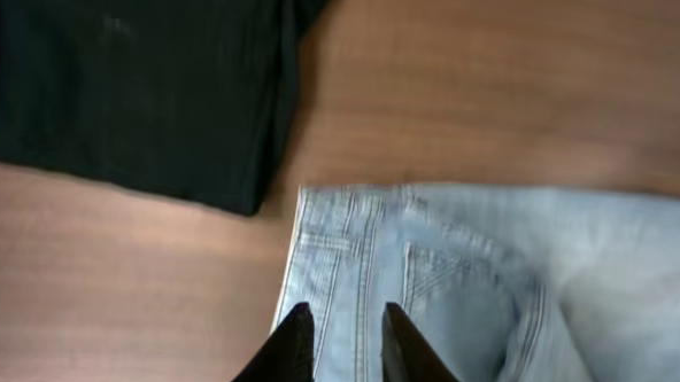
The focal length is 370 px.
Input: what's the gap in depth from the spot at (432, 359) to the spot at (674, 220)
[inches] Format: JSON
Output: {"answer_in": 10.9}
